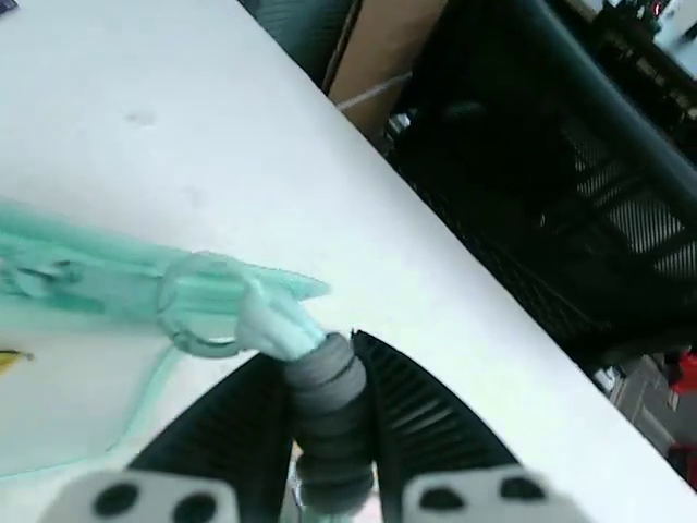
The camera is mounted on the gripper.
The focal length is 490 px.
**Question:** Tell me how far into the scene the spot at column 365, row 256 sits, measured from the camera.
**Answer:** 46.6 cm

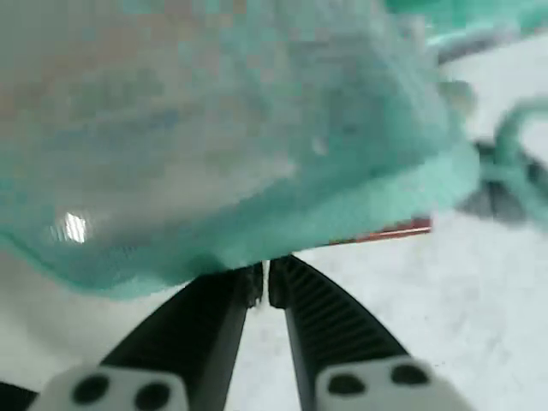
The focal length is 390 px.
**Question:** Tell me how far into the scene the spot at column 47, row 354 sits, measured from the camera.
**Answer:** 21.5 cm

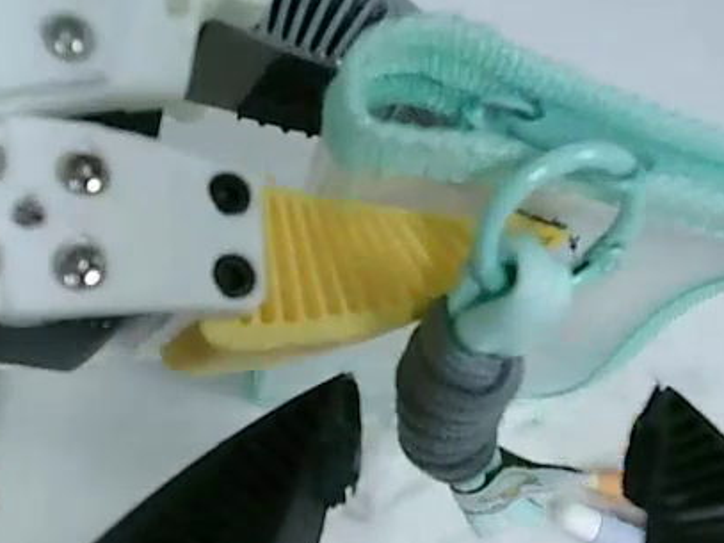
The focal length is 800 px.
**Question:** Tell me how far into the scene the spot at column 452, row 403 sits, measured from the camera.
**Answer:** 13.5 cm

